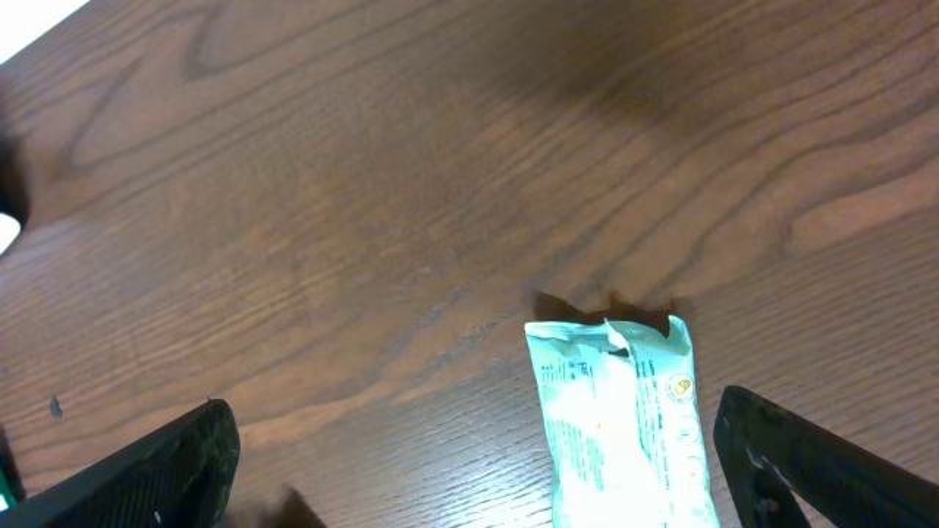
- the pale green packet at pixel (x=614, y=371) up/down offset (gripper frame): 0.07 m down.
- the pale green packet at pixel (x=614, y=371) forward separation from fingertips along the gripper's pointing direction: 0.11 m.
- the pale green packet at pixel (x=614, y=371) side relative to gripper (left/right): Right.
